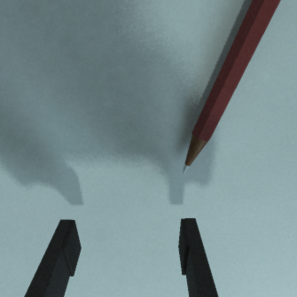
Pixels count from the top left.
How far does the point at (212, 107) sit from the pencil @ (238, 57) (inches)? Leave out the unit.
0.9

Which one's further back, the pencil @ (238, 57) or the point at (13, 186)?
point at (13, 186)

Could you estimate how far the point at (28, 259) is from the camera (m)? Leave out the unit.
0.168

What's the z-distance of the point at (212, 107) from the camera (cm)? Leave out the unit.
9.9

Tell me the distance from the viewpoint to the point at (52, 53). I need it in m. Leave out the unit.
0.096

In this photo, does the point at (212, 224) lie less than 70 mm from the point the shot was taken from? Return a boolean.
false

